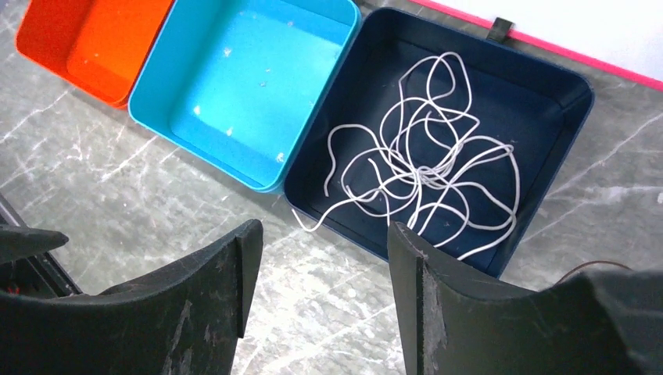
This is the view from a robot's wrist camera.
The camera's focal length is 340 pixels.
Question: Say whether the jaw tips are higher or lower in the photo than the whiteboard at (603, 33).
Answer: lower

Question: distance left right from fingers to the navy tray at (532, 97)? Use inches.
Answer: right by 6.8

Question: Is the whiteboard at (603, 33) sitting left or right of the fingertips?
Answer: right

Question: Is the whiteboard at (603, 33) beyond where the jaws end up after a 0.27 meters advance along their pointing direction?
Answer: no

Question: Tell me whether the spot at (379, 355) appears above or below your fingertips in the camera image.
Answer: below

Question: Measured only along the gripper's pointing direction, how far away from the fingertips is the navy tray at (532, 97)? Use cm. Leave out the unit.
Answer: 16.5

